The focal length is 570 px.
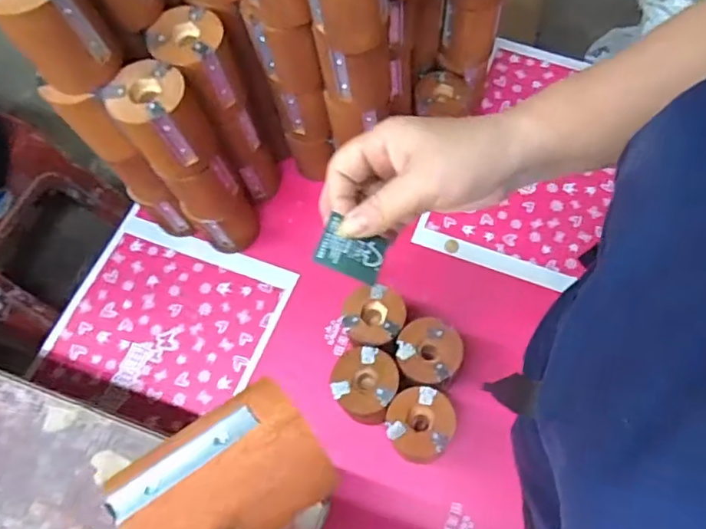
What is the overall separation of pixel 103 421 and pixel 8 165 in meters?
0.558

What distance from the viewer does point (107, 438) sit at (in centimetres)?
53.8

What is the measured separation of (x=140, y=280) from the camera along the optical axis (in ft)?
2.805

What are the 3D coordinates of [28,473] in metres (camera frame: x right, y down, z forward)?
(-0.283, 0.185, 0.536)

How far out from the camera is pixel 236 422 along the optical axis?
321mm

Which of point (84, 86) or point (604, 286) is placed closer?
point (604, 286)

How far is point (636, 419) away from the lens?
18.5 centimetres

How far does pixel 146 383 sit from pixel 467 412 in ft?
1.412

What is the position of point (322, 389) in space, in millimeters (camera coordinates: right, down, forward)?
(-39, 174, 790)

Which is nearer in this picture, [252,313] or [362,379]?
[362,379]

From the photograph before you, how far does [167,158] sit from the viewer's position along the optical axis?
64.8cm

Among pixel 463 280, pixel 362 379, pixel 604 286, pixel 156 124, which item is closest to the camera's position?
pixel 604 286

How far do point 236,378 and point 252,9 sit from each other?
45.7cm

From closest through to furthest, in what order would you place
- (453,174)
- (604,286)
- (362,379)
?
1. (604,286)
2. (453,174)
3. (362,379)

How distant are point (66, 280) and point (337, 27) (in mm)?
1177

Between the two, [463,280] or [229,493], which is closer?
[229,493]

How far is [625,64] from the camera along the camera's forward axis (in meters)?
0.296

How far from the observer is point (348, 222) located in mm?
315

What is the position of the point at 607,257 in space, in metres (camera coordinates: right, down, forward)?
(0.113, -0.003, 0.240)

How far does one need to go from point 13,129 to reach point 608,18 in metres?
1.599

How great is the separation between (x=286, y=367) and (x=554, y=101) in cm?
58.0

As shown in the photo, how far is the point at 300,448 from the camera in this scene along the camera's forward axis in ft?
1.014

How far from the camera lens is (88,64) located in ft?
1.919
